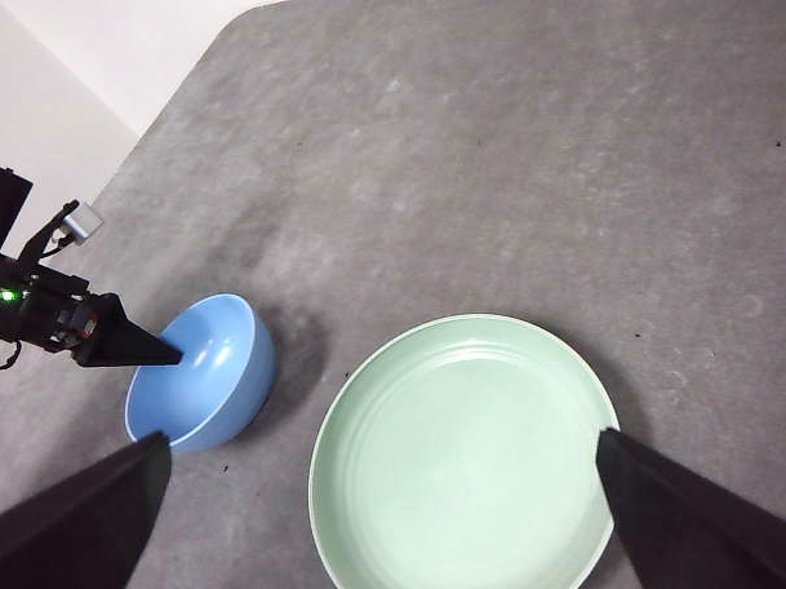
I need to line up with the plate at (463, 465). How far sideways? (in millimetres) right: 50 mm
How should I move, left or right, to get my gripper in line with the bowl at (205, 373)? left
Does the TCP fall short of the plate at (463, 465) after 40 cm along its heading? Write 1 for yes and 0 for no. 0
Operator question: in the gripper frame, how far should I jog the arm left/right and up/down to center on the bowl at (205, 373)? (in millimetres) left: 154 mm / down: 164 mm
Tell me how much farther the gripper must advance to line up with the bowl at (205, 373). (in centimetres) 34.7 cm
